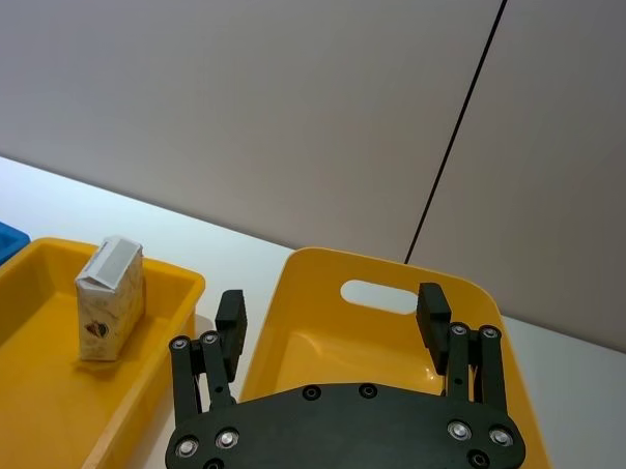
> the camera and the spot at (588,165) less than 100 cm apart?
Yes
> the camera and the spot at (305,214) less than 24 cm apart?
No
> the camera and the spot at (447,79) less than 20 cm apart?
No
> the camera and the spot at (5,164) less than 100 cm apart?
Yes
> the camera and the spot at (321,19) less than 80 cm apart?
Yes
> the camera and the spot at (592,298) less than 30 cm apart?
No
